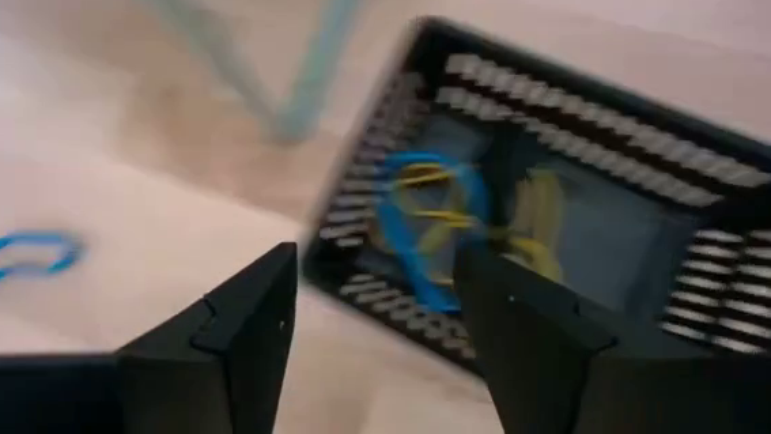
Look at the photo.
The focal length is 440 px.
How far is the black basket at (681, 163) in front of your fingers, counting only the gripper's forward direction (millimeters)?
65 millimeters.
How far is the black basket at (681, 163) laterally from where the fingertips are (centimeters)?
12.1 centimeters to the right.
